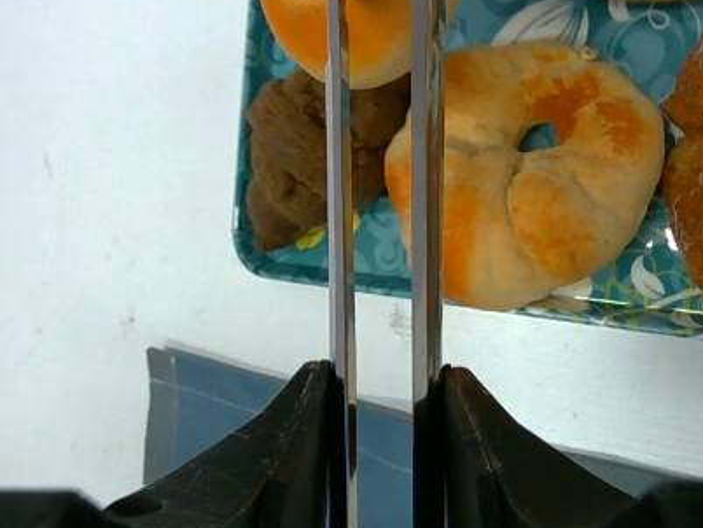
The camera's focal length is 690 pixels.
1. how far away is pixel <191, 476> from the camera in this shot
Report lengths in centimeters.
Around 8.6cm.
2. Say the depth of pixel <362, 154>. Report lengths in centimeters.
Around 30.1cm.
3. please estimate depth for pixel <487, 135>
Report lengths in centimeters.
Around 27.2cm.
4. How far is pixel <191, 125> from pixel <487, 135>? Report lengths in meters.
Around 0.203m.
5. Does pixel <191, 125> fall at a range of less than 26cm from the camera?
Nope.
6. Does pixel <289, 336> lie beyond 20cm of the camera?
Yep.
